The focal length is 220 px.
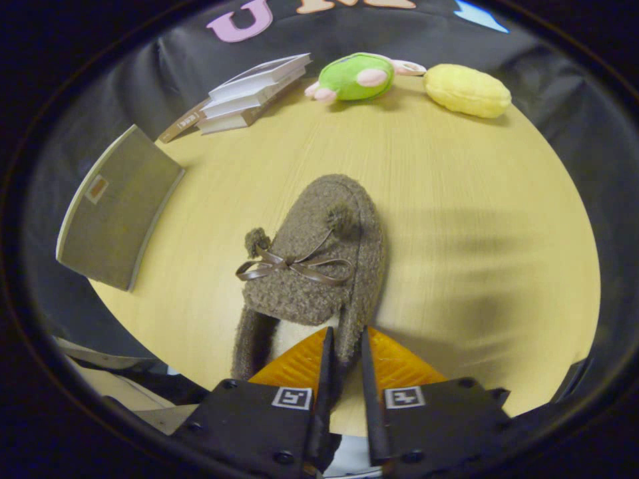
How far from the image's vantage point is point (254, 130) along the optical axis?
368 millimetres

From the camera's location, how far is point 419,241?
0.677 ft

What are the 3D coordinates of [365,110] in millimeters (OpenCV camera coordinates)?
(70, -261, 314)

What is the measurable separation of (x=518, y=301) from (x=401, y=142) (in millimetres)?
282

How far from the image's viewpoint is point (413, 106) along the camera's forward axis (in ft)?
0.97

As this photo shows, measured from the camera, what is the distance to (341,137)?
0.30 m

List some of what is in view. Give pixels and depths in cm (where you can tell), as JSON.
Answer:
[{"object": "flat grey panel", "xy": [118, 206]}, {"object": "brown fuzzy shoe", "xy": [314, 265]}, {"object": "yellow plush toy", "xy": [466, 90]}, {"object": "round wooden table", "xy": [466, 219], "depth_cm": 20.2}, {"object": "green plush toy", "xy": [356, 77]}]

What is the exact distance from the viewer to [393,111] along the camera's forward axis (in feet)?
0.98

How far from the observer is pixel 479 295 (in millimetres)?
166

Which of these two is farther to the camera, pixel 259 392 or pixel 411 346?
pixel 411 346

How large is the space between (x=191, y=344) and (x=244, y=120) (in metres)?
0.45

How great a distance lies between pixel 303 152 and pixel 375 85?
16.8cm

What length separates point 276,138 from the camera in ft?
1.10

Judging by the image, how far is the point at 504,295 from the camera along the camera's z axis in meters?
0.16

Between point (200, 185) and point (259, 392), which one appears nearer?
point (259, 392)

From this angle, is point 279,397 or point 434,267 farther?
point 434,267

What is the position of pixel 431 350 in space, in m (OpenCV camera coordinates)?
(0.101, 0.120, 0.159)

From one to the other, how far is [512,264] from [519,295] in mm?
40
